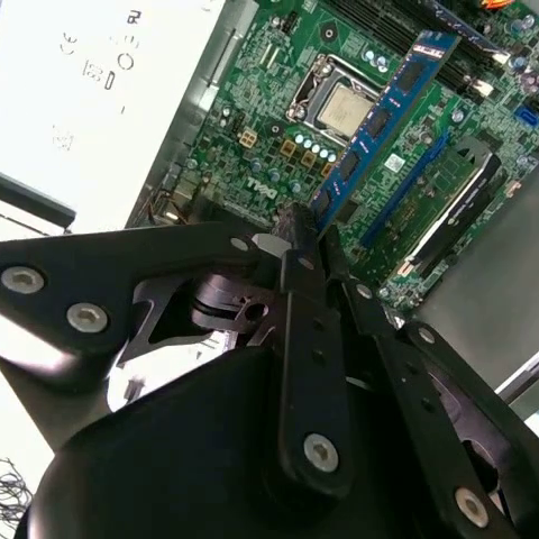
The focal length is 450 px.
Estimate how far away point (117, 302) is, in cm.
8.0
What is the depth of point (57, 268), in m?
0.080
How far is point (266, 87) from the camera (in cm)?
31.9
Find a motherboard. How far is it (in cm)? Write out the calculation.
Pixel: (303, 100)
Opposite edges: (230, 69), (524, 181)
Apparent size = sqrt((524 - 230)**2 + (181 - 69)**2) = 315 px
True size ~ 24.5 cm
Depth = focal length * true size / apparent size = 450 * 24.5 / 315 = 35.0 cm
